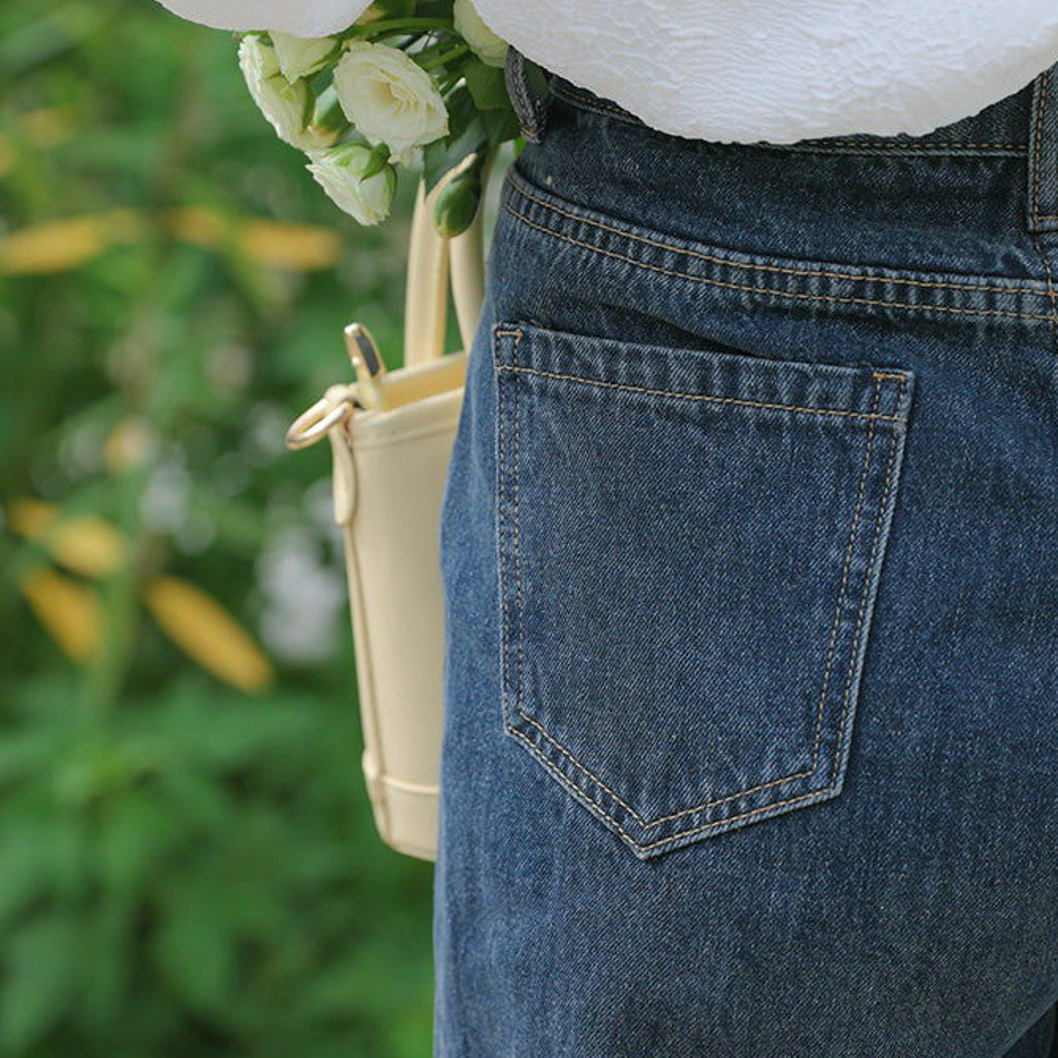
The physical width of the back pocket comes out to 5.7 inches.
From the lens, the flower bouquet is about 35.7 inches away.
